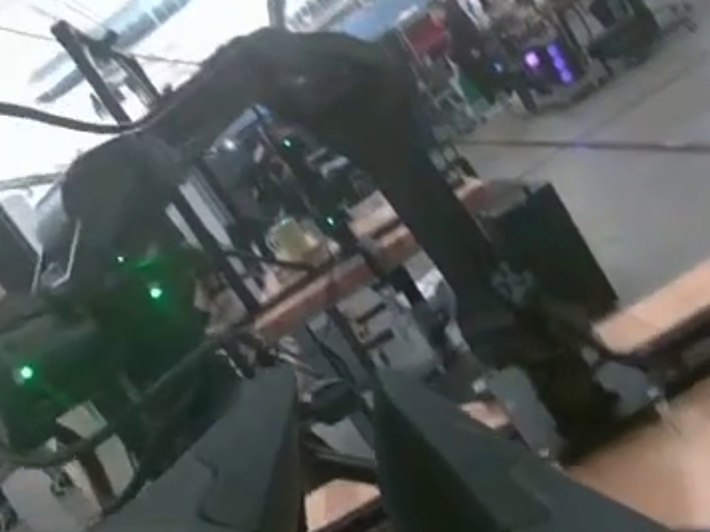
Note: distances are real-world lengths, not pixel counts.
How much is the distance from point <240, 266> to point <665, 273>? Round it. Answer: About 1.6 meters
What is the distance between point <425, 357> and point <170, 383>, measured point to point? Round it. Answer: About 2.5 meters
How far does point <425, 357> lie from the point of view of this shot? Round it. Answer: About 2.8 meters
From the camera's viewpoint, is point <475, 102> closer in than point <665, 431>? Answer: No
